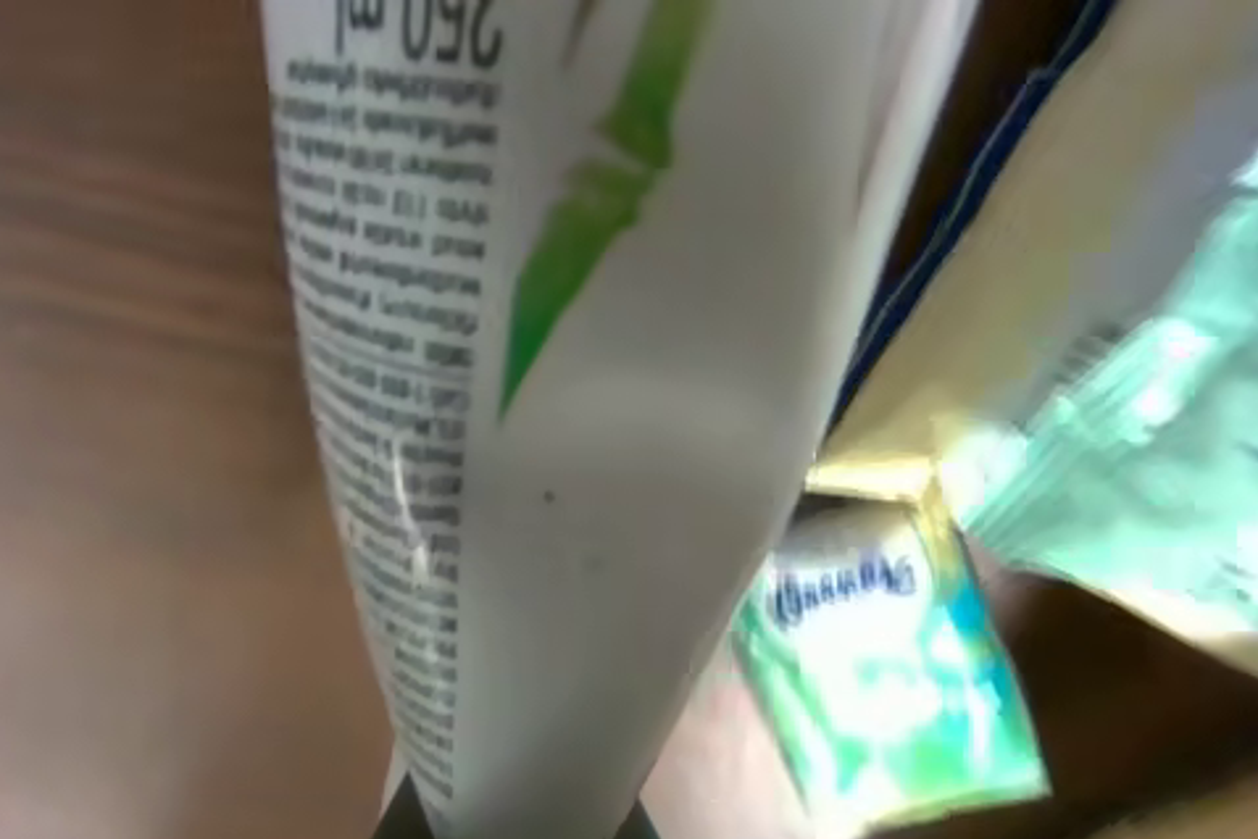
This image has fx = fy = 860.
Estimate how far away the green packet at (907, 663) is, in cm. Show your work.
Real size ~ 5.1 cm
Endpoints: (770, 720), (991, 629)
Apparent size = sqrt((991 - 770)**2 + (720 - 629)**2) = 239 px
Depth = focal length * real size / apparent size = 860 * 5.1 / 239 = 18.4 cm
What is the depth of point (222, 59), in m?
0.17
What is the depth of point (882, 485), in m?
0.17
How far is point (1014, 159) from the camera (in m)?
0.14
